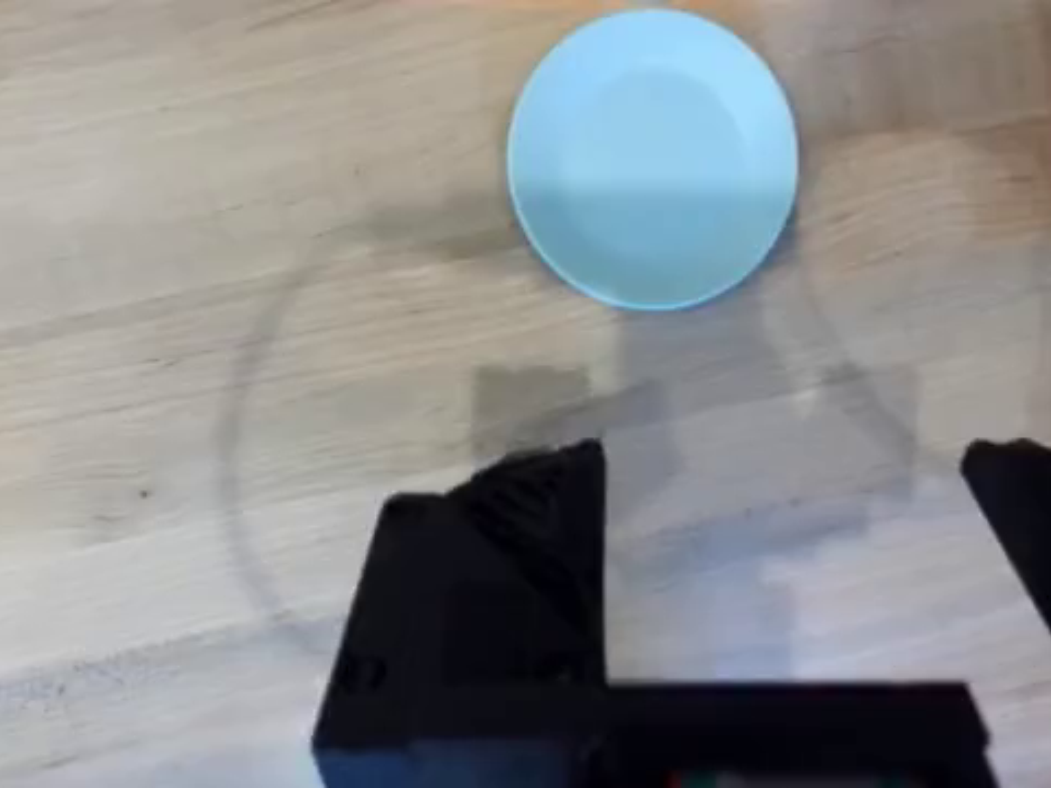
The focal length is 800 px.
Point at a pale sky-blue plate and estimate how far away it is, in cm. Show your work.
Position in the image: (655, 158)
Opposite edges: (506, 159), (798, 159)
Apparent span = 798 - 506 = 292 px
True span ≈ 11.5 cm
Distance from the camera = focal length × true span / apparent span = 800 × 11.5 / 292 = 31.5 cm
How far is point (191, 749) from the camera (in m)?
0.342
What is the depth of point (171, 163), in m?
0.310
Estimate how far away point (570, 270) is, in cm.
31.7
